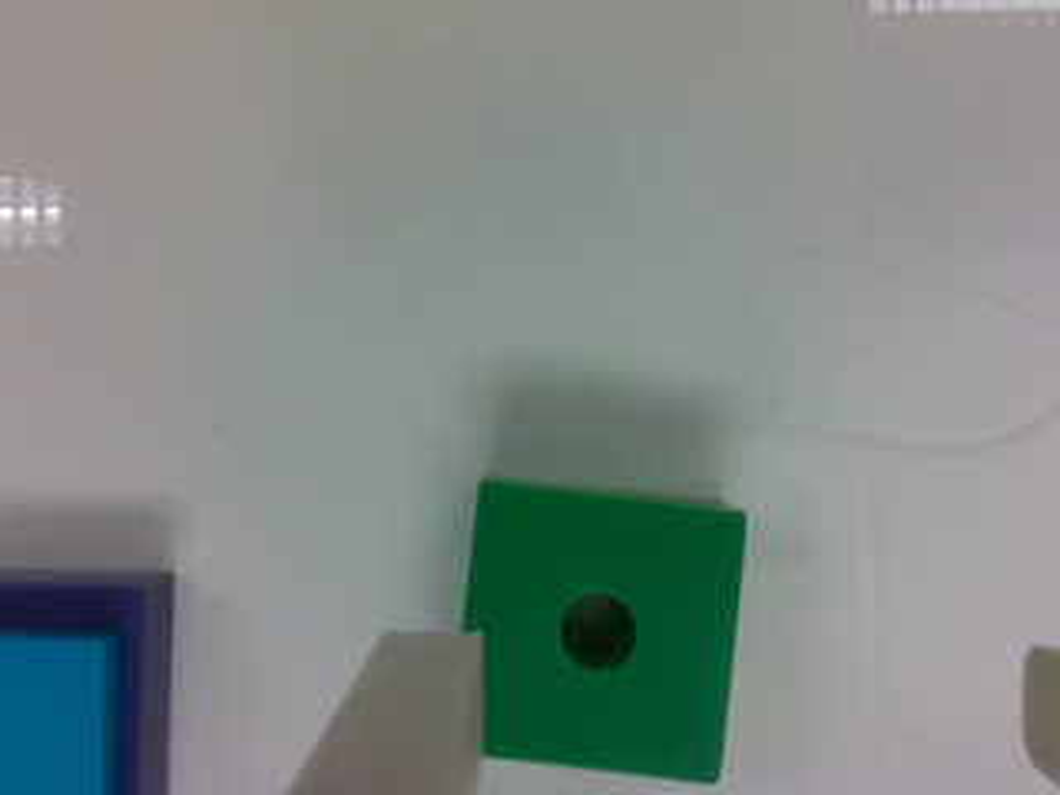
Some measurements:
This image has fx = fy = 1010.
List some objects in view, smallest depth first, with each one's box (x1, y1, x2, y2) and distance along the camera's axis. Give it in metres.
1. blue square block: [0, 636, 119, 795], 0.222 m
2. blue square block: [0, 570, 172, 795], 0.232 m
3. green square block: [464, 480, 745, 782], 0.240 m

